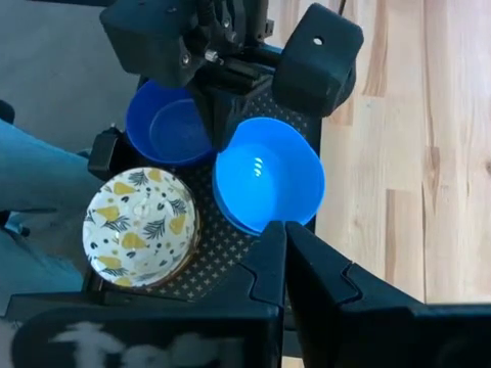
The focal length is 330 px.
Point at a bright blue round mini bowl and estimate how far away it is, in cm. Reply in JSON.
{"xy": [268, 172], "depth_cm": 40.0}
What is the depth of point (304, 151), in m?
0.372
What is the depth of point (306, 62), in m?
0.184
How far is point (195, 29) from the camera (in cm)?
16.9
